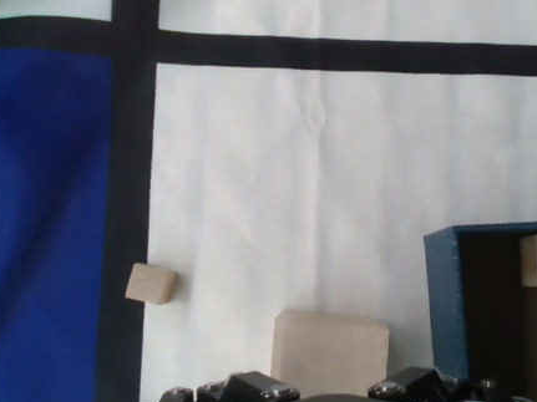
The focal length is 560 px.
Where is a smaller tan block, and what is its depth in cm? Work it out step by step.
Position in the image: (150, 284)
Endpoints: (130, 279), (171, 289)
Span in the image = sqrt((171 - 130)**2 + (289 - 279)**2) = 42 px
Real span ~ 2.3 cm
Depth = focal length * real span / span in the image = 560 * 2.3 / 42 = 30.7 cm
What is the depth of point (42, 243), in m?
0.332
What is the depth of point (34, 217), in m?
0.331
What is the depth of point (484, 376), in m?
0.339
